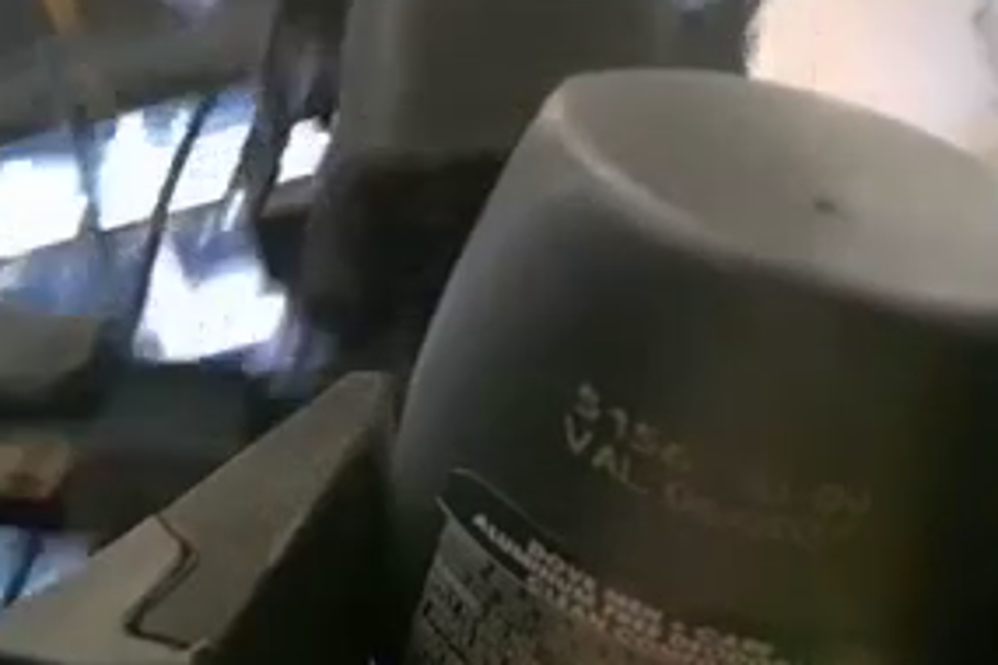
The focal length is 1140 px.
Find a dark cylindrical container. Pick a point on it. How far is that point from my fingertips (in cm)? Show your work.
Where the fingertips would meet: pixel (648, 426), depth ≈ 11.0 cm
Dark cylindrical container: pixel (751, 358), depth ≈ 6.5 cm
Ahead = object depth − fingertip depth = 6.5 − 11.0 = -4.5 cm
Right of the fingertips ≈ 0.2 cm
Down from the fingertips ≈ -1.2 cm
Straight-line distance = √(ahead² + right² + down²) = √((-4.5)² + 0.2² + (-1.2)²) = 4.7 cm
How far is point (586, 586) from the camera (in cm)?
7.1
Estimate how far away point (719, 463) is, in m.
0.066
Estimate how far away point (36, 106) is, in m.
3.913
